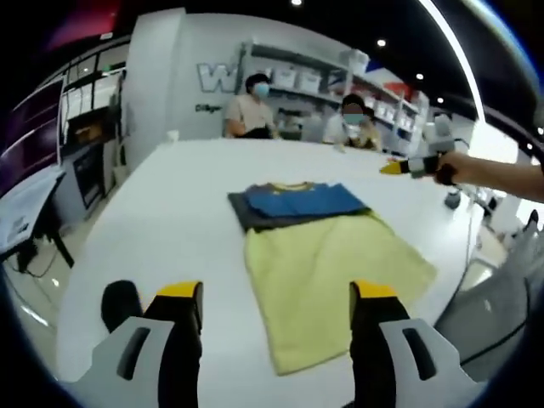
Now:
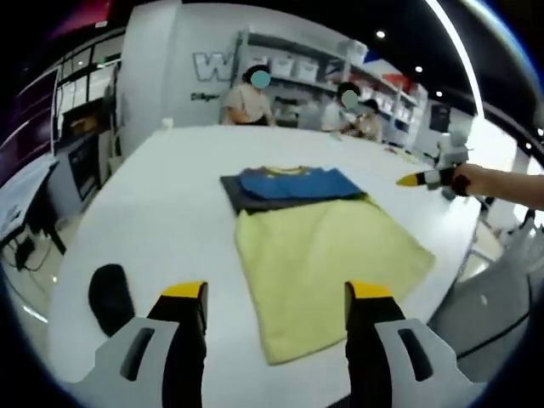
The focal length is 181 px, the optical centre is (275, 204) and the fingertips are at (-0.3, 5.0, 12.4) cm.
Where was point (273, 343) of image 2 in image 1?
[281, 355]
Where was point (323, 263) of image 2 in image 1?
[329, 278]
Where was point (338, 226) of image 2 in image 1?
[344, 242]
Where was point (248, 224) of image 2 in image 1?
[256, 242]
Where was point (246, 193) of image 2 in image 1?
[254, 211]
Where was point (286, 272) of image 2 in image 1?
[294, 288]
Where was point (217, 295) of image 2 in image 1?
[227, 311]
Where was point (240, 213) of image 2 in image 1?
[249, 231]
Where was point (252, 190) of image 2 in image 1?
[259, 208]
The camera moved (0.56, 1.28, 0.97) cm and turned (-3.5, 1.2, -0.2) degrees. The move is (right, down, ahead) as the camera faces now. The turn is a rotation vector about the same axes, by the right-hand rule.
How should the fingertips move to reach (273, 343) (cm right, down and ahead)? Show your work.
In image 1: (281, 355)
Lens distortion: too large to triangulate
Estimated depth ≈ 14.8 cm
Right of the camera ≈ -0.3 cm
Down from the camera ≈ 14.6 cm
From the fingertips = (right, down, depth) - fingertips = (-0.3, 14.6, 14.8) - (-0.3, 5.0, 12.4) = (0.0, 9.6, 2.4) cm
Between the fingers? no
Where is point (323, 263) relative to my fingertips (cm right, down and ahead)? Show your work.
In image 1: (329, 278)
Lens distortion: small
With the camera's turn undone = (329, 278) rotated by (3.5, -1.2, 0.2) degrees = (324, 265)
Shift in y = 265 - 263 = 2 px, too small to triangulate
Estimated depth ≈ 25.0 cm
Right of the camera ≈ 7.0 cm
Down from the camera ≈ 8.7 cm
From the fingertips = (right, down, depth) - fingertips = (7.0, 8.7, 25.0) - (-0.3, 5.0, 12.4) = (7.3, 3.7, 12.6) cm
Between the fingers? no
